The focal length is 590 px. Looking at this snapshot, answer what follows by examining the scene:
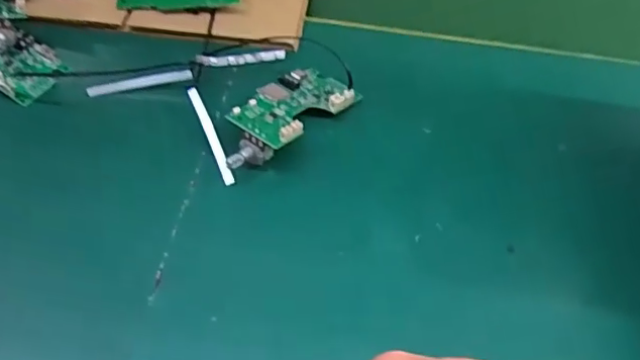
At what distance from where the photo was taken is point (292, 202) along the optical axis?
326 mm

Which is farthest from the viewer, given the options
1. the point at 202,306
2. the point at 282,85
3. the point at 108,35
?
the point at 108,35

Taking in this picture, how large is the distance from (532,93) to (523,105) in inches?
0.47

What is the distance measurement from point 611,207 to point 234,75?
23.6 cm

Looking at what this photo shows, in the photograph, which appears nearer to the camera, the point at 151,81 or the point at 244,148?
the point at 244,148

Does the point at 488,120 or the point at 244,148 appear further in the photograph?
the point at 488,120

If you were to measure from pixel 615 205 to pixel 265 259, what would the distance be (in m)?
0.194

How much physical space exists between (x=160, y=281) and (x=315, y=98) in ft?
0.460

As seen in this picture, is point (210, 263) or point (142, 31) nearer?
point (210, 263)

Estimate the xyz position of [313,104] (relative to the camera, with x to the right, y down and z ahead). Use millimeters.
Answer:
(-4, -44, 351)

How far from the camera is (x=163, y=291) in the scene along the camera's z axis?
0.935 feet

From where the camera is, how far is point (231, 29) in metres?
0.396

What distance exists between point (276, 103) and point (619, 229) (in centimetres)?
20.2

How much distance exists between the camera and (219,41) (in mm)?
387

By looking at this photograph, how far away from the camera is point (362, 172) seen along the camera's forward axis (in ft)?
1.113

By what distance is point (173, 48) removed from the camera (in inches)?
15.24

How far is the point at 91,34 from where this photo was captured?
38.9 centimetres

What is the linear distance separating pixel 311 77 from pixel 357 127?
4.7 centimetres

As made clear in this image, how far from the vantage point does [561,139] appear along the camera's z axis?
35.2 centimetres

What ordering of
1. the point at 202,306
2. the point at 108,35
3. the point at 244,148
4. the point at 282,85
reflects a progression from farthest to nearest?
the point at 108,35 → the point at 282,85 → the point at 244,148 → the point at 202,306

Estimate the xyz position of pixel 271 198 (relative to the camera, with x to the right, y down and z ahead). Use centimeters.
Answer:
(-2.7, 1.0, 32.6)

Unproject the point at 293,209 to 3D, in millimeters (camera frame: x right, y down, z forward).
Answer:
(-15, 16, 323)

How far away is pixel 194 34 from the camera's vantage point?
388 mm
